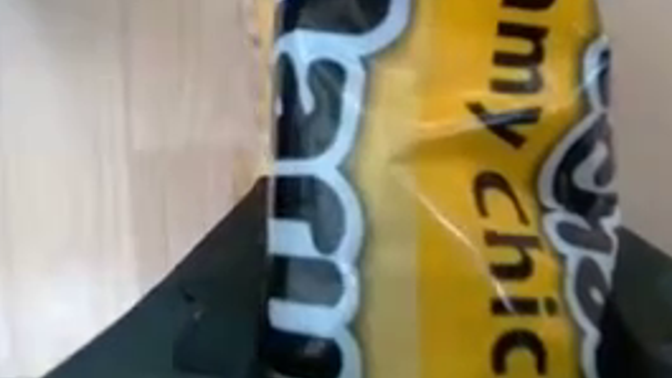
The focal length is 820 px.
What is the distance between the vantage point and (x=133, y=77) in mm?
207

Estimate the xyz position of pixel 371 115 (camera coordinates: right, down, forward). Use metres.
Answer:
(0.003, -0.006, 0.068)

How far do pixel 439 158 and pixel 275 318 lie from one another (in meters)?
0.019

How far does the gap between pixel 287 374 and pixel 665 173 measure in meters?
0.107

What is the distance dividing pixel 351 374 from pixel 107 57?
0.538 feet

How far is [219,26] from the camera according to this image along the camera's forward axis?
195mm

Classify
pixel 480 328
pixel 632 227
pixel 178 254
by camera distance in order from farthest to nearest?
pixel 178 254 > pixel 632 227 > pixel 480 328

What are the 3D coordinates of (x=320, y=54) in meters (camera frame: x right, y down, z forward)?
(-0.001, -0.011, 0.070)

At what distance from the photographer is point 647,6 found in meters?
0.152

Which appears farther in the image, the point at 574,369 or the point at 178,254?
the point at 178,254

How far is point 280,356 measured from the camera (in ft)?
0.232

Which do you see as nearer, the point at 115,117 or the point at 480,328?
the point at 480,328

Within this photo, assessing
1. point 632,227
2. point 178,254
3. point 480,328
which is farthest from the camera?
point 178,254

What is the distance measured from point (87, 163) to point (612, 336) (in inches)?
6.71

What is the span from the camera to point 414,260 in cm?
6.6

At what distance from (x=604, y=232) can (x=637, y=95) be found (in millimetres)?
92

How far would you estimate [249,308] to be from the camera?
70 mm

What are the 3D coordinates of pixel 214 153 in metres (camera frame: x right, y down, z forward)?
(-0.029, -0.009, 0.196)

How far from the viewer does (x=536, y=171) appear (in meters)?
0.068

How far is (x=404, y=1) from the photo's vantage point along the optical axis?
6.8 cm

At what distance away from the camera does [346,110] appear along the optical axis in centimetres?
6.8
